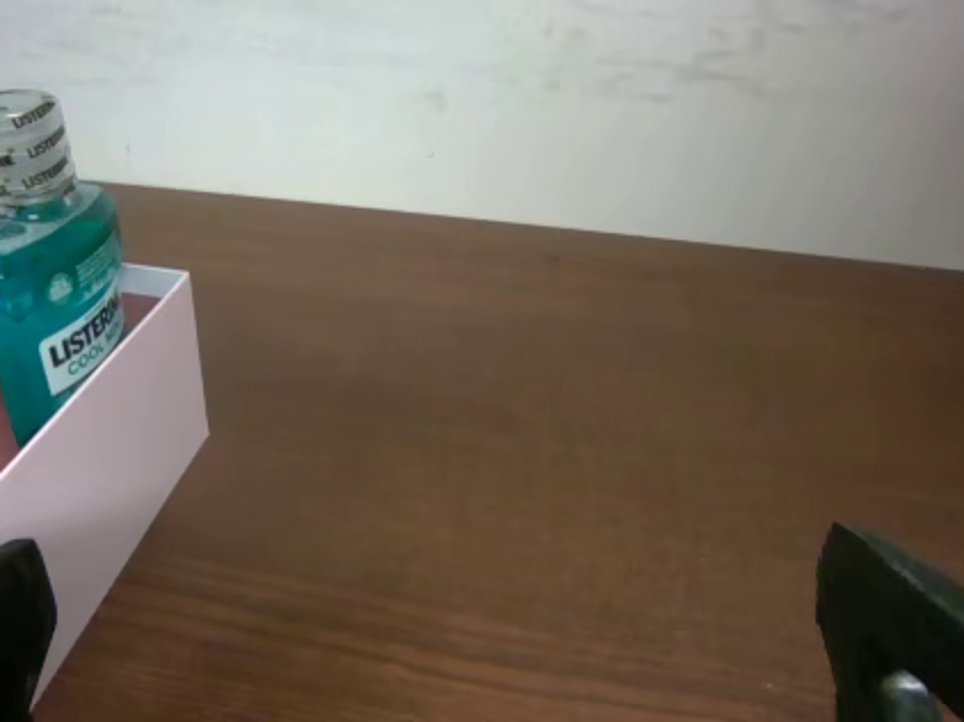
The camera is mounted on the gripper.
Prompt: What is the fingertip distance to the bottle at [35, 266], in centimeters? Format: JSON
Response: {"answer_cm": 21.3}

